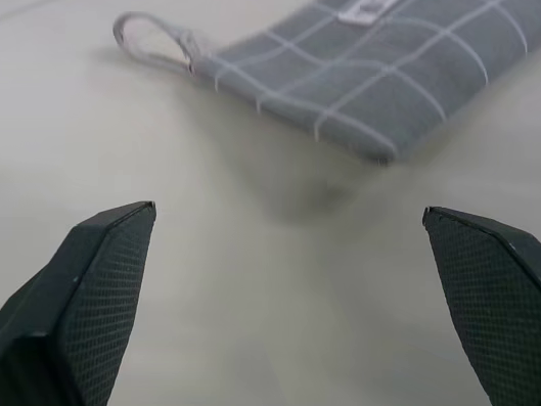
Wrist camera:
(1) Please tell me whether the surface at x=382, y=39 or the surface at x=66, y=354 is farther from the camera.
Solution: the surface at x=382, y=39
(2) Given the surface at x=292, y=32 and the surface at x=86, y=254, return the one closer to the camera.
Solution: the surface at x=86, y=254
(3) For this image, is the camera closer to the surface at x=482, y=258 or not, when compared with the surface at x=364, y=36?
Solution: yes
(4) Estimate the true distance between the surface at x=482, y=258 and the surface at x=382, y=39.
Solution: roughly 14.3 cm
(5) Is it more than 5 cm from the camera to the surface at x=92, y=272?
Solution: yes
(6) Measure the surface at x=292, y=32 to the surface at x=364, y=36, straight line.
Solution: roughly 3.9 cm
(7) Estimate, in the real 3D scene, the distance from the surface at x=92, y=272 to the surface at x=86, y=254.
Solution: roughly 0.4 cm
